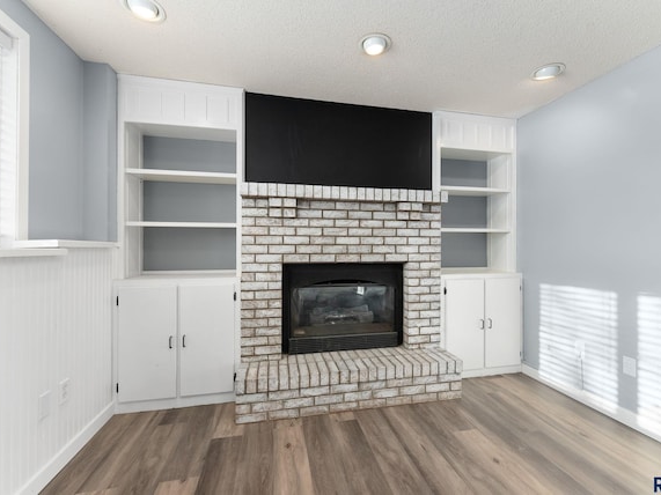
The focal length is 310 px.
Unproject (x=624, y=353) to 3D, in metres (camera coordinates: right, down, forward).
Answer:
(2.07, 0.74, 2.12)

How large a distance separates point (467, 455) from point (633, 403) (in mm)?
1308

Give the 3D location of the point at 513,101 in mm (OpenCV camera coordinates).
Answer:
(1610, -1288, 2670)

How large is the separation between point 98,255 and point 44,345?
2.27ft

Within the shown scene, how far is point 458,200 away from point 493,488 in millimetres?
2591

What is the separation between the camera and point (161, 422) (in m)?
2.16

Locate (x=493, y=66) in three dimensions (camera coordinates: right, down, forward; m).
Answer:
(1.15, -1.28, 2.14)

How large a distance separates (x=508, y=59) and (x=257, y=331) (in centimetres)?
269

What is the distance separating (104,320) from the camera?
217 cm

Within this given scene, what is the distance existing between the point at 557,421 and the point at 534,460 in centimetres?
60

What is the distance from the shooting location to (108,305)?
2.21 m

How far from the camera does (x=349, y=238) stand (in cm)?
266

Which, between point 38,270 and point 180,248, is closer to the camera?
point 38,270

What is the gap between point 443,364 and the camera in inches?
95.8

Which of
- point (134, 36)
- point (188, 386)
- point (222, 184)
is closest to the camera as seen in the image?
point (134, 36)

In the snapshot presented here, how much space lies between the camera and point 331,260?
8.63 feet

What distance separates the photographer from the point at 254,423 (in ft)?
7.00

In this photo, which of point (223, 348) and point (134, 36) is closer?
point (134, 36)

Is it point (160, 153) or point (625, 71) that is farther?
point (160, 153)

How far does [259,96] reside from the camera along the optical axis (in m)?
2.55

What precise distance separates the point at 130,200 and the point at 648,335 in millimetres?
3840

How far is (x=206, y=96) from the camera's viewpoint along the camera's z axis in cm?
246

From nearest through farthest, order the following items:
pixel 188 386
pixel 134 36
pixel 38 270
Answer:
pixel 38 270, pixel 134 36, pixel 188 386
